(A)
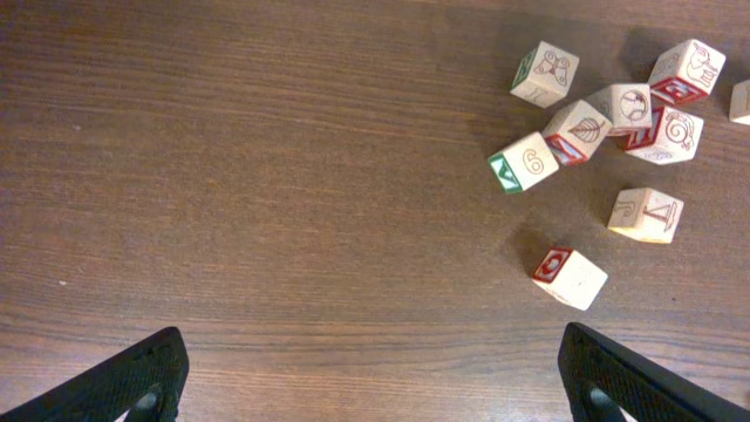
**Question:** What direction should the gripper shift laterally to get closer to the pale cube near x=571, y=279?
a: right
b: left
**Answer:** a

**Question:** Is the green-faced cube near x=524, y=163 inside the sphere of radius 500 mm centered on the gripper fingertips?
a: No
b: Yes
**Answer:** b

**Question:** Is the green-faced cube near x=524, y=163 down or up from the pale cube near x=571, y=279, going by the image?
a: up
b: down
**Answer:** a

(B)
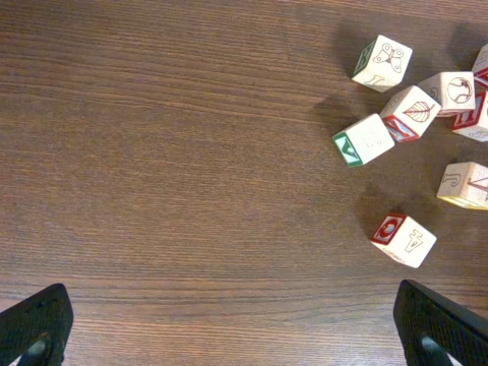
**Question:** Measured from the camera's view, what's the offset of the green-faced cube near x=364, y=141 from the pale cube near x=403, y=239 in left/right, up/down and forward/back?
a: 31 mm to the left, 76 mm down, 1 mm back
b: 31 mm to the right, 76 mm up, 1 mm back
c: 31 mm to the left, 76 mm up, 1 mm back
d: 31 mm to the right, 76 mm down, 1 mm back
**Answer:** c

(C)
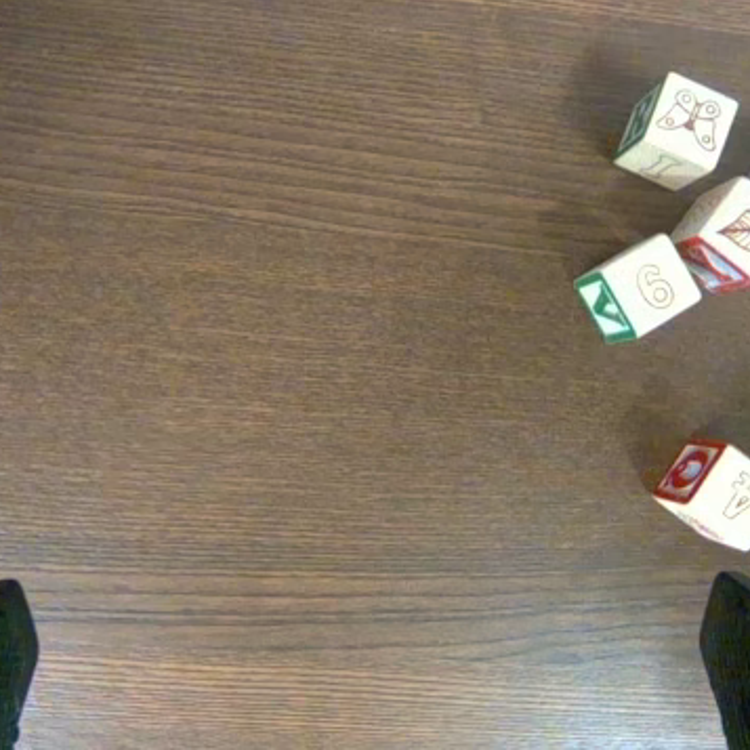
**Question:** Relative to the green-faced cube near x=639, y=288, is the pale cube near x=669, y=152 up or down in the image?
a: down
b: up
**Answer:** b

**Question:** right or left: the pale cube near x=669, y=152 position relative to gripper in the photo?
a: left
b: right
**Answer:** b

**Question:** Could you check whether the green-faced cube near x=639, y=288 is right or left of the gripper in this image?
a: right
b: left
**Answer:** a

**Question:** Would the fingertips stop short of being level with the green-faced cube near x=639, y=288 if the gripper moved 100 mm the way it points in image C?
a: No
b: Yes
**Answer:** b

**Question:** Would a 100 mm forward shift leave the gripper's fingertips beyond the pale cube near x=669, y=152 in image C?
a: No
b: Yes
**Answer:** a

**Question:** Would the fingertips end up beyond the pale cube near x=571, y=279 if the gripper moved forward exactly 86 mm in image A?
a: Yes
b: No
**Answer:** b

